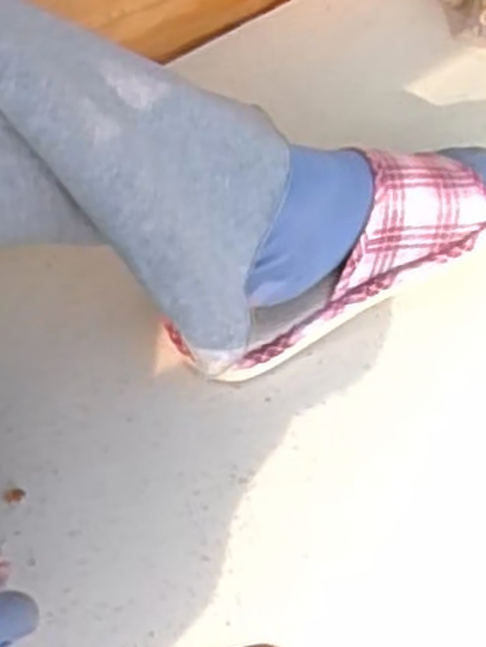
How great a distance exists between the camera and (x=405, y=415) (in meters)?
0.57

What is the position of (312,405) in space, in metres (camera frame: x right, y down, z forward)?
(0.042, 0.048, 0.579)

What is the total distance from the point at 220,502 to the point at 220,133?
0.21 m

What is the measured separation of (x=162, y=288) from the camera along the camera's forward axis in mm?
472

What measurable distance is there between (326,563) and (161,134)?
24.8 centimetres

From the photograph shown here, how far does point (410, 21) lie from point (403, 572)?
468 mm

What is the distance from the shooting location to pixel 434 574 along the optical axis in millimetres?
521

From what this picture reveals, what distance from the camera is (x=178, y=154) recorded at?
0.49 m

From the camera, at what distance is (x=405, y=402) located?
1.883 ft

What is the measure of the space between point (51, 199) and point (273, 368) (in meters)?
0.20

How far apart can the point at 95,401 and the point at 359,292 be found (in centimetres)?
17.7

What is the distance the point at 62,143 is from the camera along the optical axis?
41.3cm

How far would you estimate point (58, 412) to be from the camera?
572 mm

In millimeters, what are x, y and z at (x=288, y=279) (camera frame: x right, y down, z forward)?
(28, -28, 576)

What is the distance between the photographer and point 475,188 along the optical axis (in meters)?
0.59

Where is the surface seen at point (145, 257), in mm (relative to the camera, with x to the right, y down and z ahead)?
(-48, -33, 460)

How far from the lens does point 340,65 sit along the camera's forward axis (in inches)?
29.37
